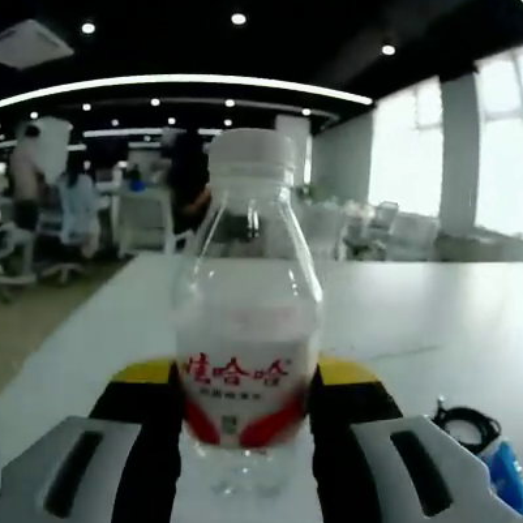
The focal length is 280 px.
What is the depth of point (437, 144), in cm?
246.7
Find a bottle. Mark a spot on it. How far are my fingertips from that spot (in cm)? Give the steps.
Where the fingertips would meet: at (236, 347), depth ≈ 12.4 cm
Bottle: at (247, 294), depth ≈ 7.9 cm
Ahead = object depth − fingertip depth = 7.9 − 12.4 = -4.5 cm
Right of the fingertips ≈ 0.4 cm
Down from the fingertips ≈ -3.5 cm
Straight-line distance = √(ahead² + right² + down²) = √((-4.5)² + 0.4² + (-3.5)²) = 5.7 cm
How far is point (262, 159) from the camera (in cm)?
8.2
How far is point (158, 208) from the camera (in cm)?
208.9
